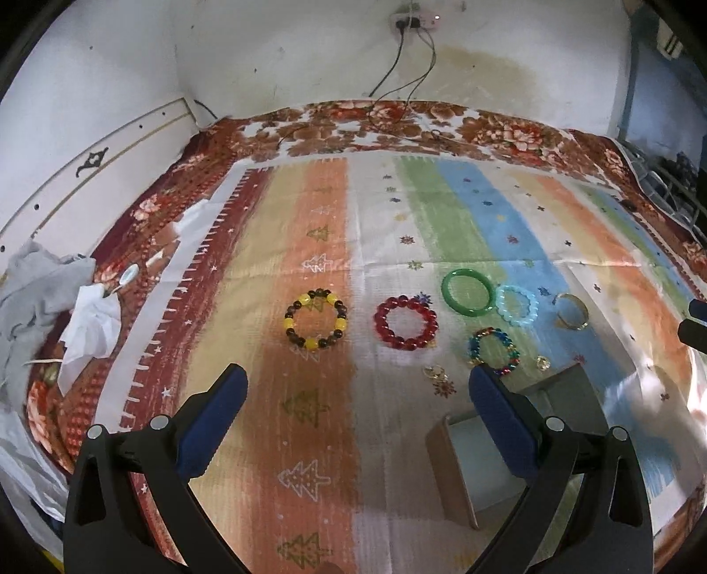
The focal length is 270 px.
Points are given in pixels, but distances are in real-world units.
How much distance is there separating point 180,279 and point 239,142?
2.105 feet

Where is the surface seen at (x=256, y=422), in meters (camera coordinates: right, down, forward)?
(-0.095, 0.122, 0.219)

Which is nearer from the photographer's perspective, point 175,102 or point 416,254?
point 416,254

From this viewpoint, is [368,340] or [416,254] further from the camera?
[416,254]

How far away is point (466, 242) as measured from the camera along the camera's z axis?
40.6cm

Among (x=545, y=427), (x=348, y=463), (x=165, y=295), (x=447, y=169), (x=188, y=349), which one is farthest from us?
(x=447, y=169)

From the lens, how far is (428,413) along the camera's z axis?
0.767 feet

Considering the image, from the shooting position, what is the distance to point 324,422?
0.735ft

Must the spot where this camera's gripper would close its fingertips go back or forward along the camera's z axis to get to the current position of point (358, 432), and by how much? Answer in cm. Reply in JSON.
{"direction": "forward", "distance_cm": 9.0}

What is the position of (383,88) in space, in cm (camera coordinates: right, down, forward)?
(10.1, -81.2, 86.6)

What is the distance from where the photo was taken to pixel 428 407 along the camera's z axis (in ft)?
0.781

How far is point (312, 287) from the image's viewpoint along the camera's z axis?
13.59 inches

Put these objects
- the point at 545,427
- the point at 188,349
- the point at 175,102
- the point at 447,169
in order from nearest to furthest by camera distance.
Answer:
the point at 545,427, the point at 188,349, the point at 447,169, the point at 175,102

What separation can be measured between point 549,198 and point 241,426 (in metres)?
0.766

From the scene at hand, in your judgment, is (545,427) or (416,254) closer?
(545,427)

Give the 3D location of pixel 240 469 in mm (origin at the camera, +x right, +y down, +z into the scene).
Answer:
(-104, 157, 185)

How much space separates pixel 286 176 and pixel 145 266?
37.3cm

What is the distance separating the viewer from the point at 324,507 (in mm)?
170

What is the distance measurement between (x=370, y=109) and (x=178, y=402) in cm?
108.0

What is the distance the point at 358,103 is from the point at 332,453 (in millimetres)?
1120

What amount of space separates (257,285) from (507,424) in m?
0.337

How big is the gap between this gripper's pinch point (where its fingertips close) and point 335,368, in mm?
143

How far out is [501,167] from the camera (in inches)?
25.47

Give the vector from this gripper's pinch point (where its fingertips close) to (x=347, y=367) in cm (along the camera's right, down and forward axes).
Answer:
(-1.0, 4.2, 13.6)

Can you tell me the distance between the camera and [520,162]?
694 mm

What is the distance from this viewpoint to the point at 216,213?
0.491 m

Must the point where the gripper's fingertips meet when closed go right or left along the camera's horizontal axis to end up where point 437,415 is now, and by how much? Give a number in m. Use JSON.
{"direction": "right", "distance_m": 0.075}
